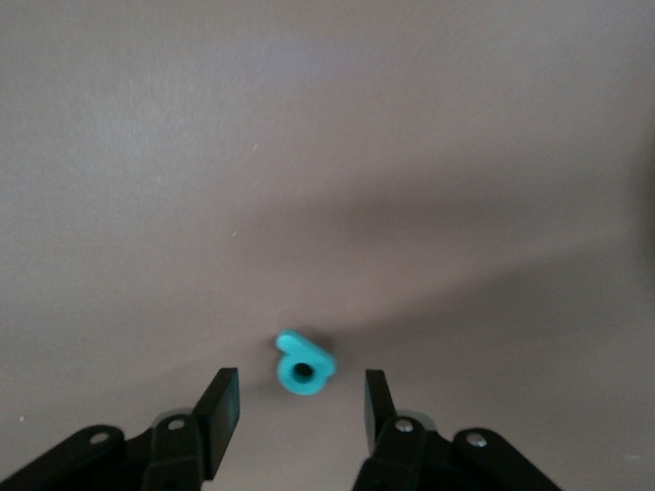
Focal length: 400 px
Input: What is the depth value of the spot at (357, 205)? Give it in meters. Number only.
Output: 0.185
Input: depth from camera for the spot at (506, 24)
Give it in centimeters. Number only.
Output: 17.0
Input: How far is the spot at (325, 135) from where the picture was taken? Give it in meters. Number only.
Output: 0.179
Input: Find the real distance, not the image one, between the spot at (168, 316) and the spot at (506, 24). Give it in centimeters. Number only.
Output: 20.5
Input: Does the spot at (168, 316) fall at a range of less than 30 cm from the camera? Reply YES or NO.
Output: YES
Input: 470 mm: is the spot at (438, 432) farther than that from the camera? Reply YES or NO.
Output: NO
